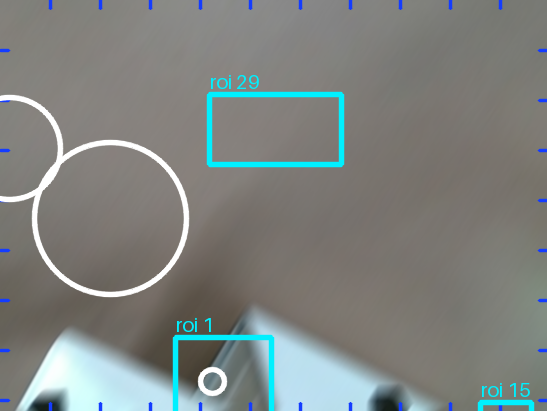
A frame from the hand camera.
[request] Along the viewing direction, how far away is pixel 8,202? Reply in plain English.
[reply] About 50.0 centimeters from the camera.
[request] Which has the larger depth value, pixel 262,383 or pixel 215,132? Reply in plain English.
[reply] The farther one is pixel 215,132.
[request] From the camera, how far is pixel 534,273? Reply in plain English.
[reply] It's 61.2 centimeters away.
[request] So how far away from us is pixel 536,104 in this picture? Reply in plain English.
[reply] Around 57.2 centimeters.
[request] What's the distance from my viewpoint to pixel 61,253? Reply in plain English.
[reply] 51.8 centimeters.
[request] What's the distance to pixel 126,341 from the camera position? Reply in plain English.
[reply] Looks like 54.7 centimeters.
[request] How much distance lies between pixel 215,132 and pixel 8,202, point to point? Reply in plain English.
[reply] That's roughly 21.6 centimeters.
